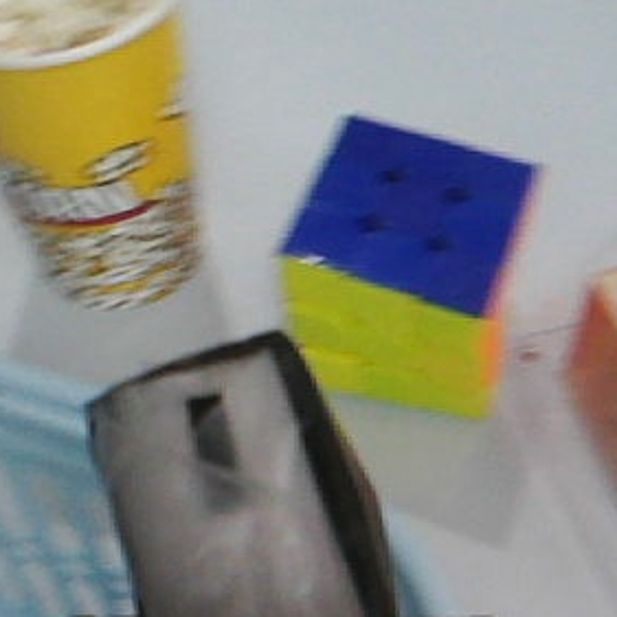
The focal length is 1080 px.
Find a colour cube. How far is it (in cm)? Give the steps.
Position in the image: (398, 247)
Endpoints: (375, 395), (428, 137)
Apparent span = √((428 − 375)² + (395 − 137)²) = 263 px
Real span ≈ 11.7 cm
Depth = focal length × real span / apparent span = 1080 × 11.7 / 263 = 48.0 cm
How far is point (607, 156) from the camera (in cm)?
58.2
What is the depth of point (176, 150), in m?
0.47
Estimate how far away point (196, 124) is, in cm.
60.4
